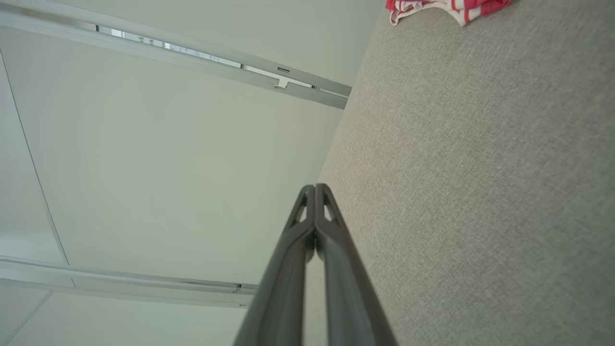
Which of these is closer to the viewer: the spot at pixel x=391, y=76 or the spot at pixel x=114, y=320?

spot at pixel x=391, y=76

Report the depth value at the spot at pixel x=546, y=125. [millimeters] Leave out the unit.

126

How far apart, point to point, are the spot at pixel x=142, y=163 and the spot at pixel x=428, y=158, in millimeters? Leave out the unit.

913

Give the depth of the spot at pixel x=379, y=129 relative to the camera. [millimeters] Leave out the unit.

287

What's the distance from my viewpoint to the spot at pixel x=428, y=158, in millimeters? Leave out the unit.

204

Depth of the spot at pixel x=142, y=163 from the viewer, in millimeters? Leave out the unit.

817

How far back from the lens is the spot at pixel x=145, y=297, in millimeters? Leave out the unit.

1174

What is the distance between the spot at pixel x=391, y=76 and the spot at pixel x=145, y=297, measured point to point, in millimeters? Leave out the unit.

1483

